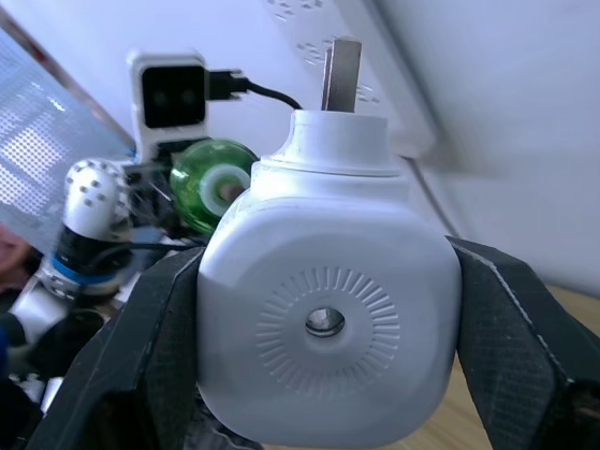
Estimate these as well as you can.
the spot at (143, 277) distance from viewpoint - 3.2 inches
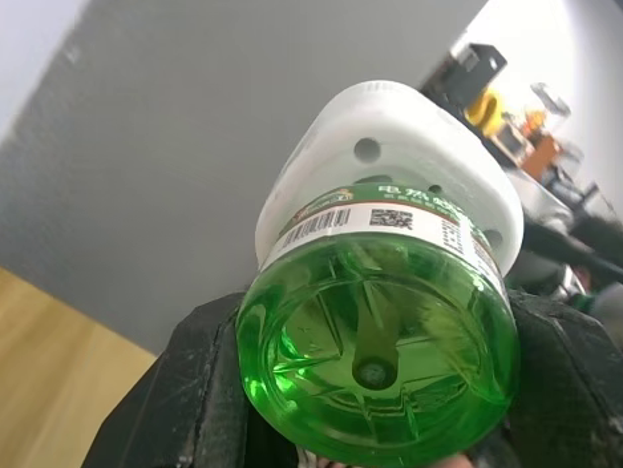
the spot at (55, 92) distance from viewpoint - 25.7 inches
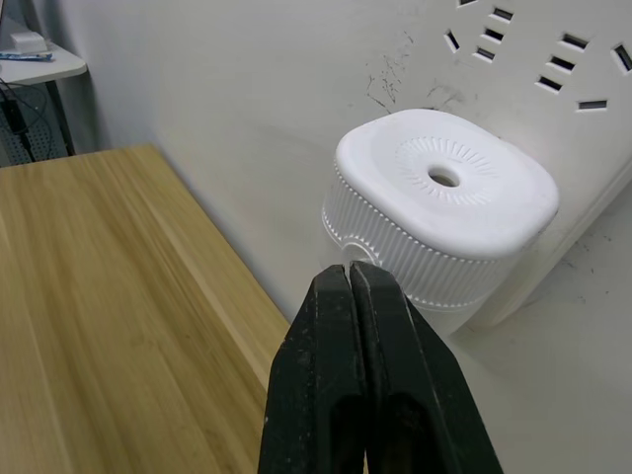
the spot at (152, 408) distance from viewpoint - 11.6 inches
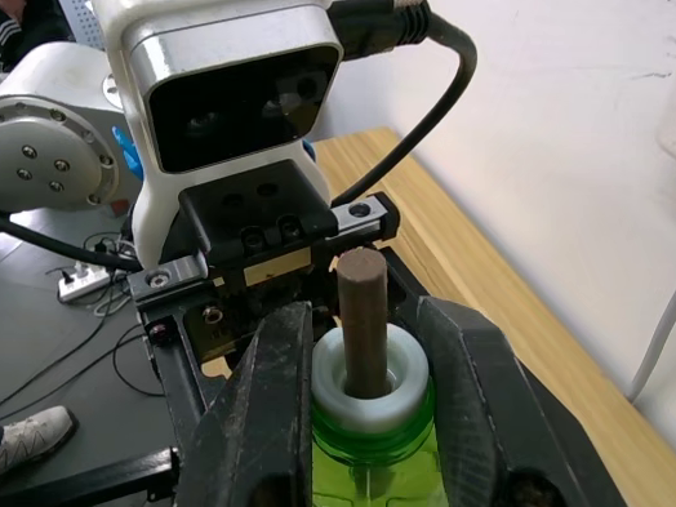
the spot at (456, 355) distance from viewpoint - 3.1 inches
